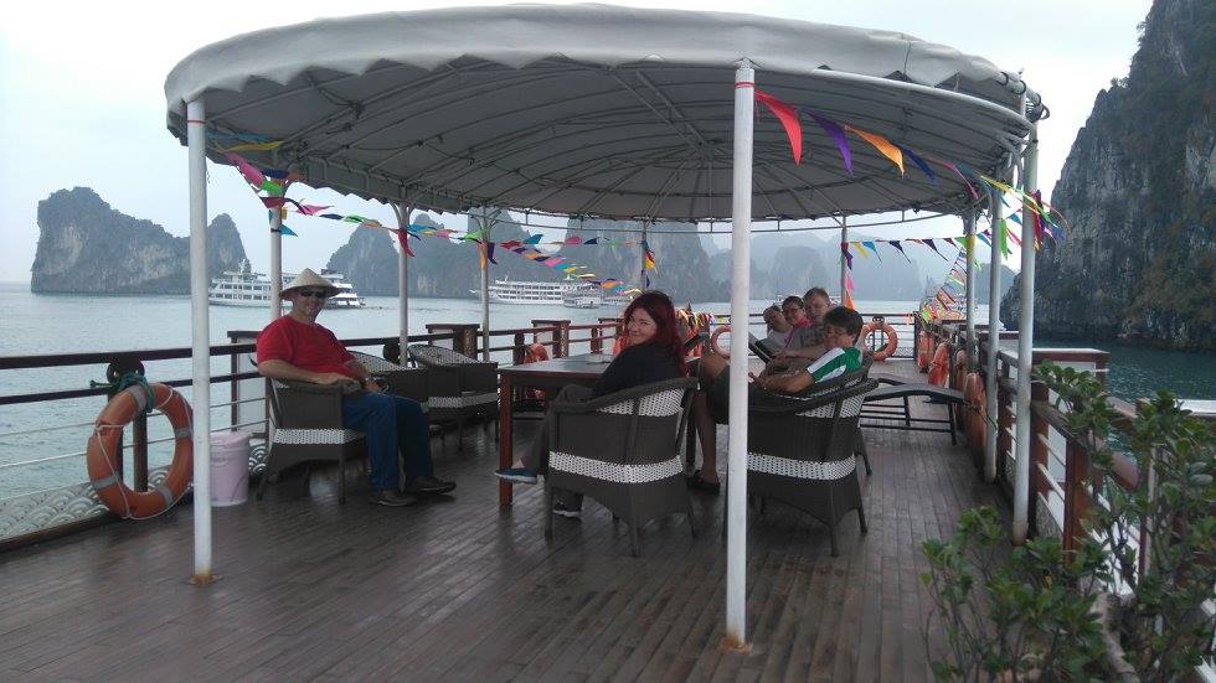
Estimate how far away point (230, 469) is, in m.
3.814
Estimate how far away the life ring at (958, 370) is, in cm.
653.1
